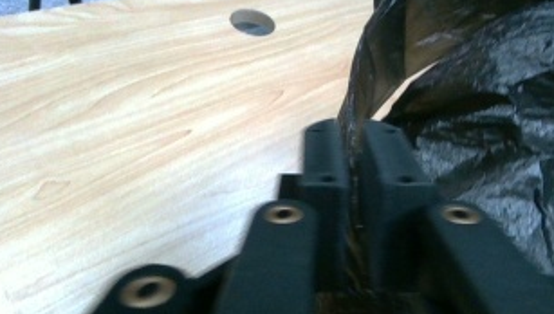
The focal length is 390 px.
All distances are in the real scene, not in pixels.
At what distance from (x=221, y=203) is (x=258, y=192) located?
0.096ft

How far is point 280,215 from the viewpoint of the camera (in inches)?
2.95

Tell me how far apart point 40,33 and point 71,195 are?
0.175m

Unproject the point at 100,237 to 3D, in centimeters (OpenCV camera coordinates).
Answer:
(-10.8, 4.9, 25.3)

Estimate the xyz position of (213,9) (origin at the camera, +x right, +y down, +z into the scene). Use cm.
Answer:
(-6.8, -16.2, 43.1)

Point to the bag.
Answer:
(553,105)

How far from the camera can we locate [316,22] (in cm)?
45.7

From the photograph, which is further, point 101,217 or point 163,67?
point 163,67

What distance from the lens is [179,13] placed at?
1.354ft

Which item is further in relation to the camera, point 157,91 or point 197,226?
point 157,91

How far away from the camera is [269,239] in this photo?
0.221 feet

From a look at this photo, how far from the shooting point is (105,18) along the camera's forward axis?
1.258 feet

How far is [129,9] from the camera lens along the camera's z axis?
1.312ft

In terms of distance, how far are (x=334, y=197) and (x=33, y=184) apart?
0.251 m

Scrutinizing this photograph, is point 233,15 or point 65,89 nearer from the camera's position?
point 65,89

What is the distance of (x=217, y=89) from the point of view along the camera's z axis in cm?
35.3

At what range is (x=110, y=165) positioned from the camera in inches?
11.25

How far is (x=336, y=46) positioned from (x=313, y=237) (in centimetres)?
39.7
